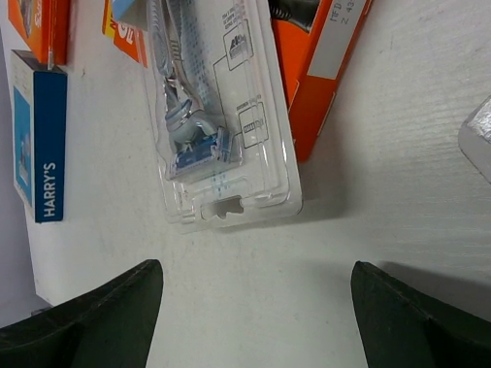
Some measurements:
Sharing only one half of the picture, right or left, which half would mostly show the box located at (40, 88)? left
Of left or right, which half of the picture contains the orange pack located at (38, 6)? left
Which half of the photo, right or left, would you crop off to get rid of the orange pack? left
